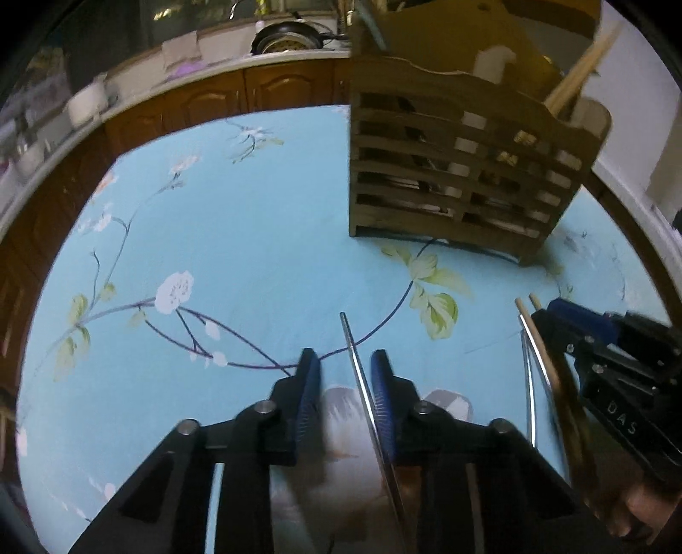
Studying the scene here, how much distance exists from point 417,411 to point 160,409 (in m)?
0.139

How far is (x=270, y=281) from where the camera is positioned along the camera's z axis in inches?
6.54

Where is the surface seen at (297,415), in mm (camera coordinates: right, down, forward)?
(-15, 44, 82)

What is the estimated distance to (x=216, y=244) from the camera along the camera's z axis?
0.604 ft

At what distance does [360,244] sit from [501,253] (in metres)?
0.115

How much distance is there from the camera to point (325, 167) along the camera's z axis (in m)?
0.240

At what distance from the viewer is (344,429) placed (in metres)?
0.118

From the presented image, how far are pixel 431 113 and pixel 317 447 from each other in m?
0.179

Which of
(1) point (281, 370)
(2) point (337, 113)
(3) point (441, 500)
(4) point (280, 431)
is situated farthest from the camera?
(2) point (337, 113)

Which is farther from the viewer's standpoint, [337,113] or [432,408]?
[337,113]

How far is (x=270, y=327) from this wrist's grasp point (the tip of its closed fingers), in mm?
47

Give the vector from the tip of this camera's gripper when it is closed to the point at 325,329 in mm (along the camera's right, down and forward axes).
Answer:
(-9, -11, 19)

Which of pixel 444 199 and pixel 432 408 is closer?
pixel 432 408

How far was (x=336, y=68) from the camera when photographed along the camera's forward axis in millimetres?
802

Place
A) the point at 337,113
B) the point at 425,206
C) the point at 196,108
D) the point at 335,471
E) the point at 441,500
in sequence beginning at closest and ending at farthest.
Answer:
the point at 441,500, the point at 335,471, the point at 425,206, the point at 337,113, the point at 196,108

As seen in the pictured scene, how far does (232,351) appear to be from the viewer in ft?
0.457

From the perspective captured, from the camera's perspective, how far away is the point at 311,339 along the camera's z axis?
0.146 metres

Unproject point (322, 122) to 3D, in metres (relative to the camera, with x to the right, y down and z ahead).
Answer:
(-0.027, -0.220, 0.305)

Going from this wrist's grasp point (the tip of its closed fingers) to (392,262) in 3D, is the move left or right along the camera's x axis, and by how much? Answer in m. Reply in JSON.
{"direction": "right", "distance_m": 0.034}

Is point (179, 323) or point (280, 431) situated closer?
point (280, 431)

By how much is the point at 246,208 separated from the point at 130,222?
0.140m

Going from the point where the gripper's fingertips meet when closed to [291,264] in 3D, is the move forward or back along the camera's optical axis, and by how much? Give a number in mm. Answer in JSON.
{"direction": "forward", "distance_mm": 44}

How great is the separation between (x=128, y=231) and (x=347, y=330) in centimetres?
23.6

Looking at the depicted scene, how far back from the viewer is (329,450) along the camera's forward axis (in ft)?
0.368

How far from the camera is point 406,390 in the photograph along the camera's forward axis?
0.309 feet

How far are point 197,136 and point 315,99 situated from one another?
2.708 feet

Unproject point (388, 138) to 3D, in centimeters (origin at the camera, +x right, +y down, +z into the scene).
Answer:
(2.6, -8.3, 13.0)
